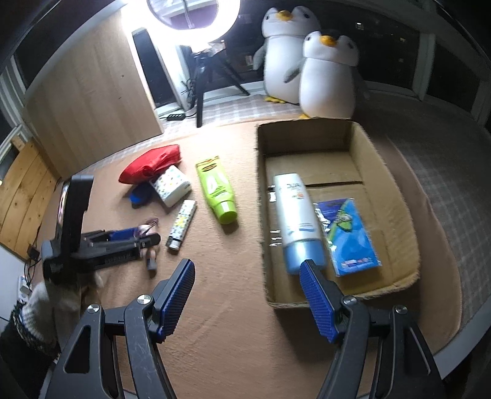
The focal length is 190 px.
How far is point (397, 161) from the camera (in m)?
0.27
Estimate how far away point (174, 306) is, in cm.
7.8
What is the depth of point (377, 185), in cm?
21.4
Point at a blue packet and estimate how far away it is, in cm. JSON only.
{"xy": [347, 236], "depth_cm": 20.7}
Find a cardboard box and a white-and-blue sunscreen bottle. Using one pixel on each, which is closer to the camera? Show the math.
Cardboard box: at (387, 184), depth ≈ 19.4 cm
White-and-blue sunscreen bottle: at (296, 209), depth ≈ 21.9 cm
Compare the depths: 19.4 < 21.9
Closer to the camera: cardboard box
